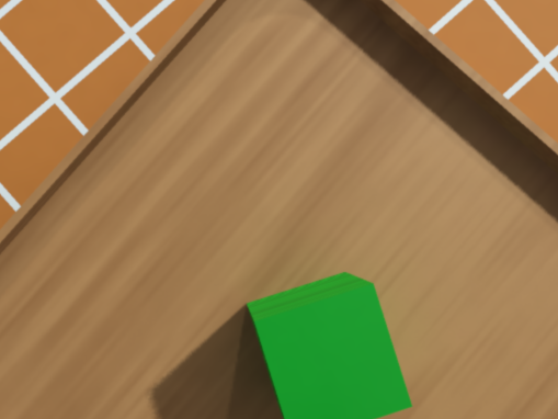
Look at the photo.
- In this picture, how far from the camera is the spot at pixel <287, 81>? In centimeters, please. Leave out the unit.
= 18
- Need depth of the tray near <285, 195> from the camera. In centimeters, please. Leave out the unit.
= 18
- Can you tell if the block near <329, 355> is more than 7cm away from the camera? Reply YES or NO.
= YES
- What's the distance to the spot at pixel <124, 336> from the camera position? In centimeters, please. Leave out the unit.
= 17
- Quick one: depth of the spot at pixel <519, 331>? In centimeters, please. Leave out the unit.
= 19
